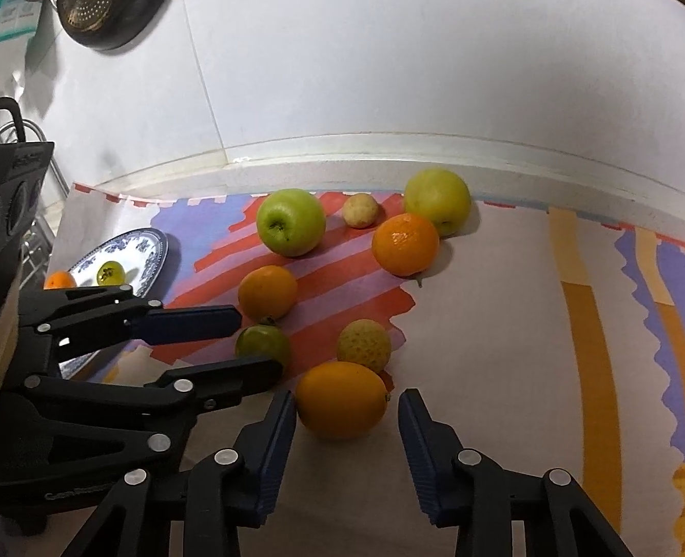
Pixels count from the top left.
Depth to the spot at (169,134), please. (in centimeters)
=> It's roughly 30.5 centimeters from the lens.
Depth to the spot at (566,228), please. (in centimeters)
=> It's roughly 20.0 centimeters from the lens.
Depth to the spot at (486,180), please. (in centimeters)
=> It's roughly 22.3 centimeters from the lens.
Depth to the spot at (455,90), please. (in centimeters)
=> It's roughly 19.8 centimeters from the lens.
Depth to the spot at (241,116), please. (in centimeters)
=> It's roughly 26.9 centimeters from the lens.
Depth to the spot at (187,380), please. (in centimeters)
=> It's roughly 10.1 centimeters from the lens.
